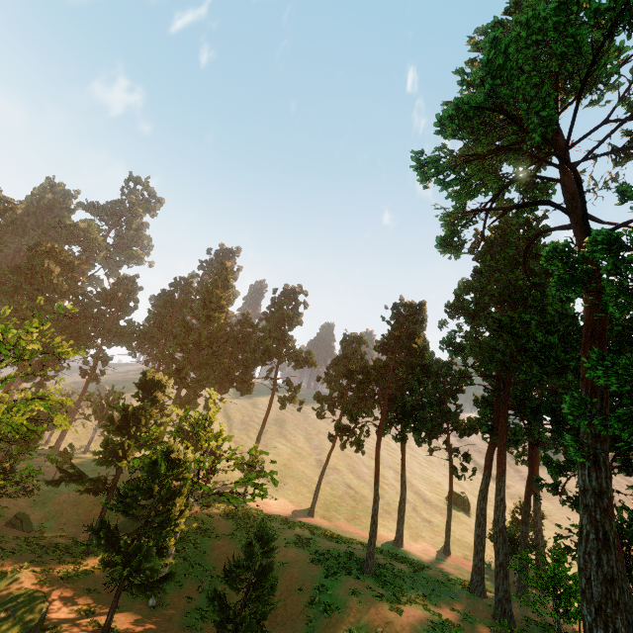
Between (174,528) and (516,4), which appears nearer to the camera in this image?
(174,528)

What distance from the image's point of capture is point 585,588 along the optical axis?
1295 cm

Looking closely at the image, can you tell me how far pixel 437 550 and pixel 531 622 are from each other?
16699 millimetres

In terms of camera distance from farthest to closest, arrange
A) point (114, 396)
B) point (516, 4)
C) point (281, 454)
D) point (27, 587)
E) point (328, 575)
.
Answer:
point (281, 454) > point (114, 396) > point (516, 4) > point (328, 575) > point (27, 587)

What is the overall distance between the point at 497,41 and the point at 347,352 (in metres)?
34.1

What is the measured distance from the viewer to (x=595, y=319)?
17.3 metres

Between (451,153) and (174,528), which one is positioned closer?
(174,528)

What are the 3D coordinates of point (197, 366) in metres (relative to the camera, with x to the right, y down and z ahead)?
(-18.02, 7.55, 47.84)

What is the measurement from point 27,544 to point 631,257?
126 feet

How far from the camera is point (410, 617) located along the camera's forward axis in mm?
19109

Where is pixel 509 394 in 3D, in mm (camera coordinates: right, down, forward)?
(17708, 7110, 28984)

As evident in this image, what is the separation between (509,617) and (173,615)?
2195 cm

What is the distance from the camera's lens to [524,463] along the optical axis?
41.2 m

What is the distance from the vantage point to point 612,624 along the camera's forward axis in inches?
473

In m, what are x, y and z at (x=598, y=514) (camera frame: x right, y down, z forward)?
(12.30, 8.64, 13.79)

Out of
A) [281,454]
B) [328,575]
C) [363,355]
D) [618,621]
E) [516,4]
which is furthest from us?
[281,454]

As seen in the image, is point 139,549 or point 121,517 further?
point 121,517

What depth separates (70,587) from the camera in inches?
696

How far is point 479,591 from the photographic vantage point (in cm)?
2533

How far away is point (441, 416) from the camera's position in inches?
1690

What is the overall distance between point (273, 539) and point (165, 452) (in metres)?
6.85

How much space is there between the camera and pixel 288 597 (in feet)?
66.1

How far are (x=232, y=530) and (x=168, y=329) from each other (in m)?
33.7
